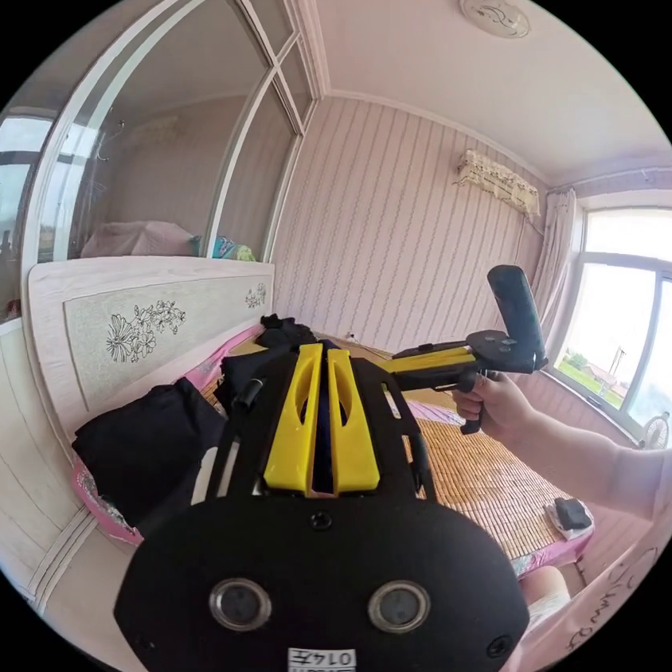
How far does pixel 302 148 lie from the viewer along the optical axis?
1.42 metres

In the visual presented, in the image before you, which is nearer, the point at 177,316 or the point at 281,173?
the point at 177,316

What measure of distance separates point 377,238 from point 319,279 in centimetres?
59.4

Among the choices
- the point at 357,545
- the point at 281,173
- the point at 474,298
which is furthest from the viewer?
the point at 474,298

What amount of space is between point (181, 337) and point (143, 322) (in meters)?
0.24

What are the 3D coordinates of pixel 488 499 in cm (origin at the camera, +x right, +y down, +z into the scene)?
(72.7, 75.9, 73.8)

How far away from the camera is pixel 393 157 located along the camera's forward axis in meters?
1.50

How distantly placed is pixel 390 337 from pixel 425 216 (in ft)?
3.80

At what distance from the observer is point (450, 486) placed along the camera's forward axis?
2.666 ft

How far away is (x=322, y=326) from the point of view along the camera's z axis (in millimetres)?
2047

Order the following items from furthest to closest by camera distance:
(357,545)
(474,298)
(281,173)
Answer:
1. (474,298)
2. (281,173)
3. (357,545)

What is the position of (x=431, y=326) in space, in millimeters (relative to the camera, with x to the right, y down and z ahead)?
(933, -100, 2073)

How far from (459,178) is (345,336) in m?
1.82

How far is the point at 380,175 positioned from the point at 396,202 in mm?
265

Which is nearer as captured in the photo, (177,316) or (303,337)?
(177,316)

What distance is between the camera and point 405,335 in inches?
83.06

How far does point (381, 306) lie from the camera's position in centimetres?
199.6

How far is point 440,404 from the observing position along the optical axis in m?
1.51

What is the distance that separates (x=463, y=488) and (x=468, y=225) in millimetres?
2022

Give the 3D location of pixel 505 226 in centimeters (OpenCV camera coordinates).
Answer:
(165.4, -107.6, 166.9)

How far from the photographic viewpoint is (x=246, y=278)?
4.341ft

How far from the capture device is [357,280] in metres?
1.90

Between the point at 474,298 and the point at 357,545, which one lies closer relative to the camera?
the point at 357,545
